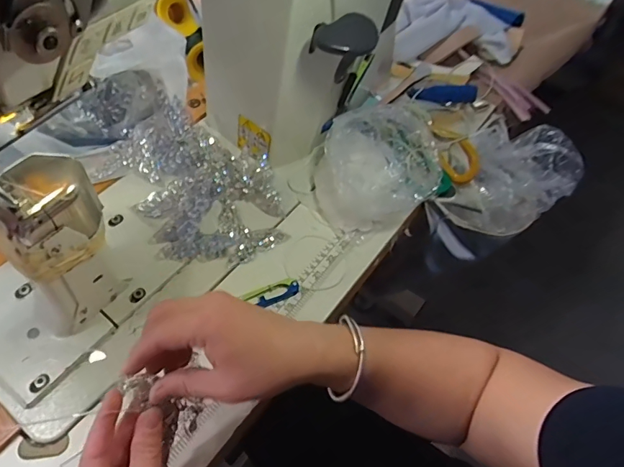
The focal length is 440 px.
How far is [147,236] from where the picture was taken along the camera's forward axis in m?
0.47

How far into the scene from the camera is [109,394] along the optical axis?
0.951 feet

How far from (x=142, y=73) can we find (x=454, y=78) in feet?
1.49

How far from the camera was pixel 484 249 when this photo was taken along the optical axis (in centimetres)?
61.4

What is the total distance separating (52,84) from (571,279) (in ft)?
4.00

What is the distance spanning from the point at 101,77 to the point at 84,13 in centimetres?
36.5

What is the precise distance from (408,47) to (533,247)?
0.67 metres

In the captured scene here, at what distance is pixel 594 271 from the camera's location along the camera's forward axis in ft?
3.78

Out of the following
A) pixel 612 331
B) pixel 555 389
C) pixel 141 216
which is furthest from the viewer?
pixel 612 331

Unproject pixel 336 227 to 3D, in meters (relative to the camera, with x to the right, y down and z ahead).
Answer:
(0.027, -0.007, 0.510)

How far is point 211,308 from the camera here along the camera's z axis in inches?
11.20

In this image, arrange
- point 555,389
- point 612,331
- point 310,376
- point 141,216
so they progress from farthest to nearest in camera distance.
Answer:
point 612,331, point 141,216, point 555,389, point 310,376

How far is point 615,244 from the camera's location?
43.10 inches

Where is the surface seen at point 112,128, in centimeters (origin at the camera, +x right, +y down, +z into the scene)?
(-24.9, -13.1, 52.9)

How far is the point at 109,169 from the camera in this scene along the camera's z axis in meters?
0.48

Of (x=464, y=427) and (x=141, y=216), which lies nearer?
(x=464, y=427)

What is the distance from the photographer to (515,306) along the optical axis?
1309 millimetres

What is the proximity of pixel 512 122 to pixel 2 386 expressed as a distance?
743 mm

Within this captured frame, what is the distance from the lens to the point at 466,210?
55.5 cm

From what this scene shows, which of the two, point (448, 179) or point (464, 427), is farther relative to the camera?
point (448, 179)

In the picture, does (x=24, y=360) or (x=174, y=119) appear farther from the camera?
(x=174, y=119)

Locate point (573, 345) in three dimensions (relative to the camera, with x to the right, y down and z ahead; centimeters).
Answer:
(76.2, 32.9, 135.0)

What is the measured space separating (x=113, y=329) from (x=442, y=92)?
53.9cm
